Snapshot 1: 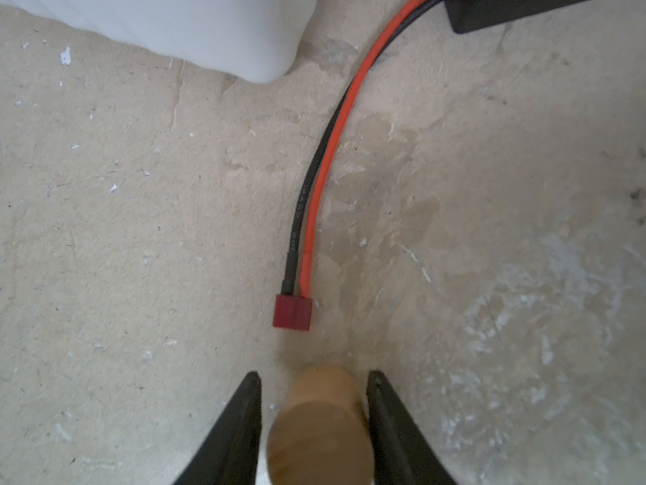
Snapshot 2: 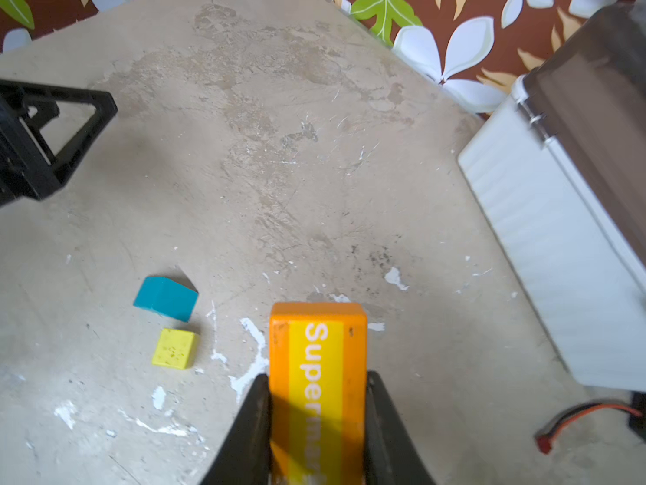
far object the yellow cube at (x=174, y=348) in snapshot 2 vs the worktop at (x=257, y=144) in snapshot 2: the worktop
